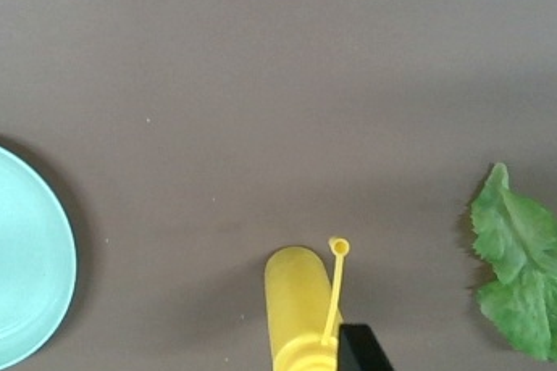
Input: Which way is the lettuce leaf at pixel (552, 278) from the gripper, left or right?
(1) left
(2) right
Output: (2)
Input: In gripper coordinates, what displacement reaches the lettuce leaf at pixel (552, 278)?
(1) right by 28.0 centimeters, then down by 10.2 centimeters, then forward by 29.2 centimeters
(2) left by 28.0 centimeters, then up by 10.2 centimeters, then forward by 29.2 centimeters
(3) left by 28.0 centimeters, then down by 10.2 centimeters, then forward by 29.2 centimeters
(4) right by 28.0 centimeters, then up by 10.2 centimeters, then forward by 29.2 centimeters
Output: (1)
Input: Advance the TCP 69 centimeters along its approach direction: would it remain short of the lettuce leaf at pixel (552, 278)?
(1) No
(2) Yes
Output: (1)
